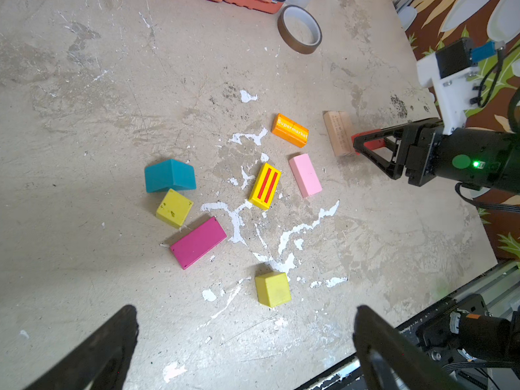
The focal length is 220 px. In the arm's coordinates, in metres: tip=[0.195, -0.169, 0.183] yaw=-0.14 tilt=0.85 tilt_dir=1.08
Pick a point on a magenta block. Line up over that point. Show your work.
Magenta block: at (208, 235)
Spot straight below the gripper: (186, 291)
Offset right in the image ≈ 0.018 m
Offset up in the image ≈ 0.057 m
Image right, in the arm's axes = (cos(yaw), sin(yaw)) = (cos(-0.14), sin(-0.14)) = (0.990, -0.140)
Image up, in the arm's axes = (-sin(yaw), cos(yaw)) = (0.140, 0.990)
Move = offset right × image right + offset up × image up = 0.018 × (0.990, -0.140) + 0.057 × (0.140, 0.990) = (0.026, 0.054) m
Goal = tip + move = (0.195, -0.169) + (0.026, 0.054) = (0.221, -0.115) m
Distance to move = √(0.026² + 0.054²) = 0.060 m
Lined up to begin with (within 0.02 m)? 0.060 ≥ 0.02, so no
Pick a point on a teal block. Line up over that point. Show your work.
Teal block: at (171, 174)
Spot straight below the gripper: (186, 291)
Offset right in the image ≈ -0.029 m
Offset up in the image ≈ 0.116 m
Image right, in the arm's axes = (cos(yaw), sin(yaw)) = (cos(-0.14), sin(-0.14)) = (0.990, -0.140)
Image up, in the arm's axes = (-sin(yaw), cos(yaw)) = (0.140, 0.990)
Move = offset right × image right + offset up × image up = -0.029 × (0.990, -0.140) + 0.116 × (0.140, 0.990) = (-0.012, 0.119) m
Goal = tip + move = (0.195, -0.169) + (-0.012, 0.119) = (0.183, -0.050) m
Distance to move = √((-0.012)² + 0.119²) = 0.120 m
Lined up to begin with (within 0.02 m)? 0.120 ≥ 0.02, so no
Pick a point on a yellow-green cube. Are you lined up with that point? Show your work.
Yellow-green cube: at (271, 283)
Spot straight below the gripper: (186, 291)
Offset right in the image ≈ 0.093 m
Offset up in the image ≈ 0.008 m
Image right, in the arm's axes = (cos(yaw), sin(yaw)) = (cos(-0.14), sin(-0.14)) = (0.990, -0.140)
Image up, in the arm's axes = (-sin(yaw), cos(yaw)) = (0.140, 0.990)
Move = offset right × image right + offset up × image up = 0.093 × (0.990, -0.140) + 0.008 × (0.140, 0.990) = (0.093, -0.005) m
Goal = tip + move = (0.195, -0.169) + (0.093, -0.005) = (0.288, -0.174) m
Distance to move = √(0.093² + (-0.005)²) = 0.093 m
Lined up (within 0.02 m)? 0.093 ≥ 0.02, so no
